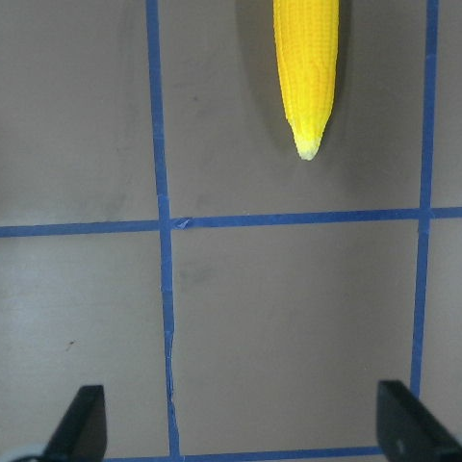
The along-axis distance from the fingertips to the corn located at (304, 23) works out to 19.3 centimetres.
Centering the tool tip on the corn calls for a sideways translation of 6.2 centimetres to the right.
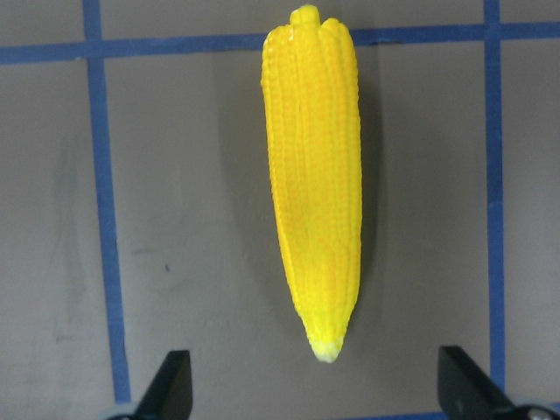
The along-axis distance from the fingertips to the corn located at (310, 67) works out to 4.8 centimetres.
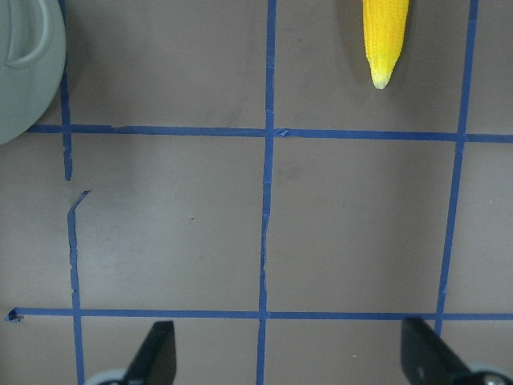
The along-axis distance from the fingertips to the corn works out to 25.4 centimetres.
